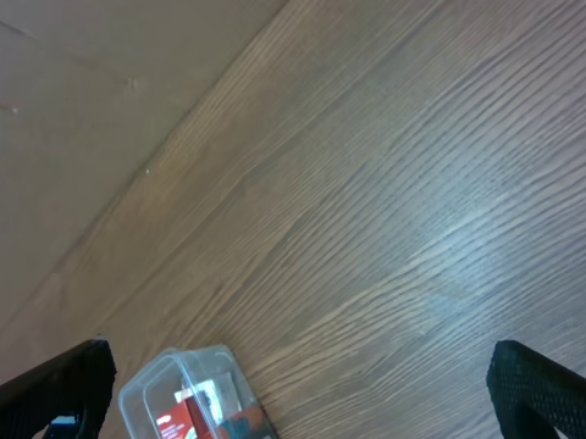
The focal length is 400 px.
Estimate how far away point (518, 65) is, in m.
0.392
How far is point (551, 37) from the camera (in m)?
0.379
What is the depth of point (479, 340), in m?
0.394
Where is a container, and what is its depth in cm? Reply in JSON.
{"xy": [199, 379], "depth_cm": 46.2}
